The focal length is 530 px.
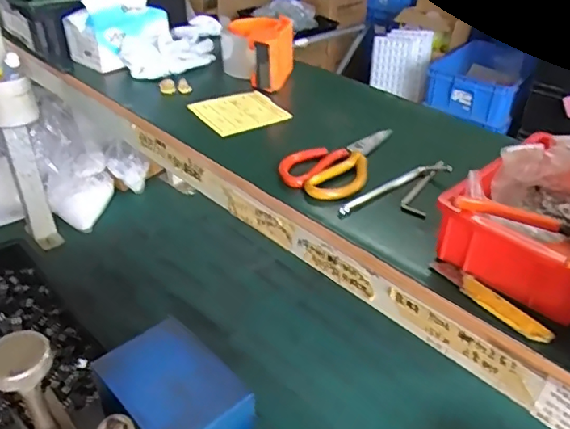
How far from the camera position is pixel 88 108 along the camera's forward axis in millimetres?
1229

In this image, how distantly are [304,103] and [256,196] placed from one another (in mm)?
306

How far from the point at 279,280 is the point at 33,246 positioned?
1.731ft

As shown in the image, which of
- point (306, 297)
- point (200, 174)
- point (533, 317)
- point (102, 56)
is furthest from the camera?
point (306, 297)

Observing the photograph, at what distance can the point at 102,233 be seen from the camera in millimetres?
1255

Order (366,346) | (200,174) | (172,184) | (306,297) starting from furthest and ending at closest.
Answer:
(172,184)
(306,297)
(366,346)
(200,174)

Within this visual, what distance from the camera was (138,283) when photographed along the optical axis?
3.683 feet

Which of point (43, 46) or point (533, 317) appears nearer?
point (533, 317)

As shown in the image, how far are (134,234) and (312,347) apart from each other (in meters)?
0.525

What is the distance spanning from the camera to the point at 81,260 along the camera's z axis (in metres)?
1.147

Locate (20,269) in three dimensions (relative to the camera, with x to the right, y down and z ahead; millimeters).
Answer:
(-543, 113, 1088)

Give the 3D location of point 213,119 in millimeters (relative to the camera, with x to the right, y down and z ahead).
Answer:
(-94, -125, 696)

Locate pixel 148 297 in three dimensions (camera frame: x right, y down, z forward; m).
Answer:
(-0.279, 0.170, 1.081)

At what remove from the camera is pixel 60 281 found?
1.066 meters

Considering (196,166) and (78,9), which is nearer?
(196,166)

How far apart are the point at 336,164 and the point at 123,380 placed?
1.008ft

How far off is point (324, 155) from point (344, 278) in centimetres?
15.7

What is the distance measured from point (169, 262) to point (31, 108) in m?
0.420

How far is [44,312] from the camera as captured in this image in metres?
0.995

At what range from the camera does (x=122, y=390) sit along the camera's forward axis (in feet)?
1.588

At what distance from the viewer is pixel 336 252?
49.7 cm

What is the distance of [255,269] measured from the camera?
1180 millimetres
